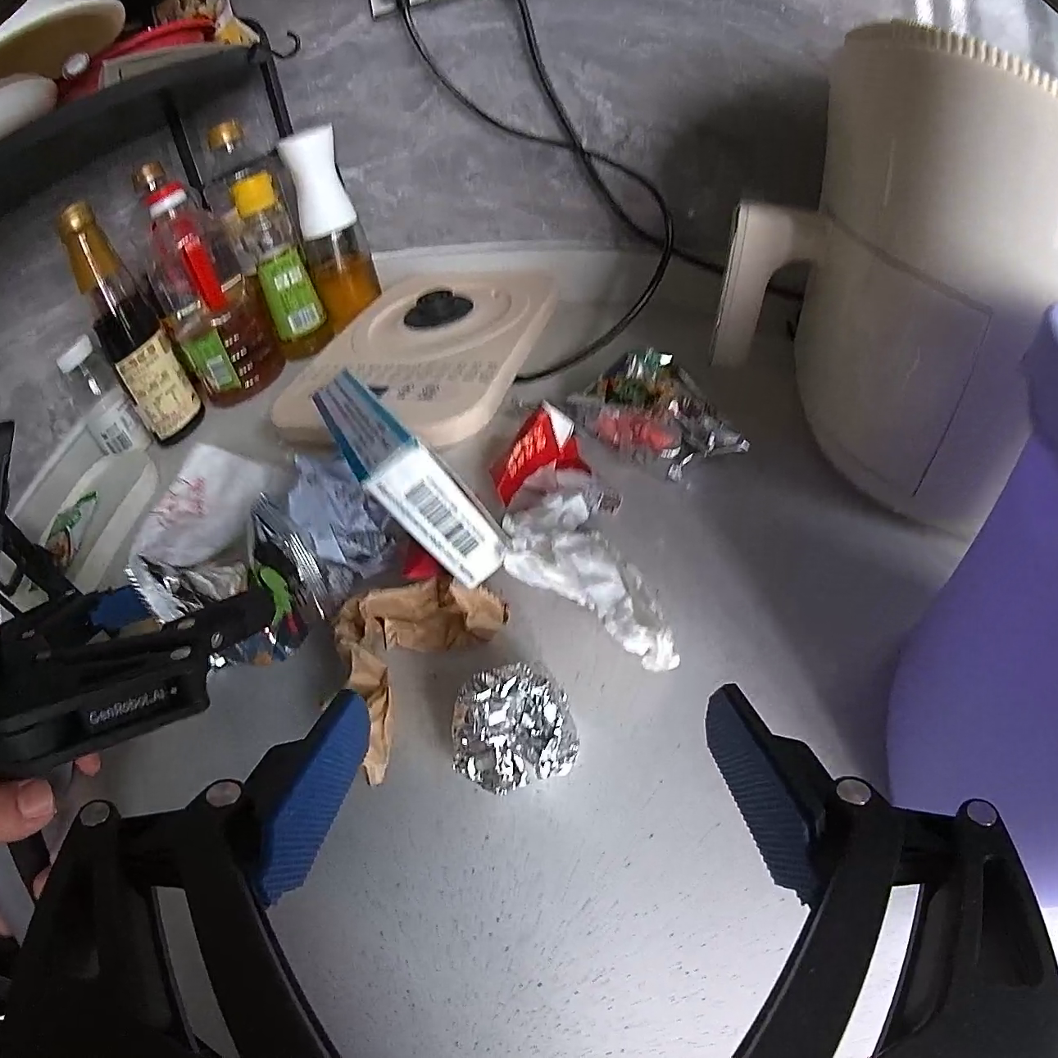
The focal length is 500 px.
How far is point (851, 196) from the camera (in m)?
0.159
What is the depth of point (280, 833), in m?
0.065
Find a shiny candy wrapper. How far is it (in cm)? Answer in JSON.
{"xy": [515, 734], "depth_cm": 16.1}
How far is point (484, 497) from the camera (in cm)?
27.1
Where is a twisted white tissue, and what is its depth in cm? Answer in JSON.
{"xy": [560, 556], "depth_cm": 18.8}
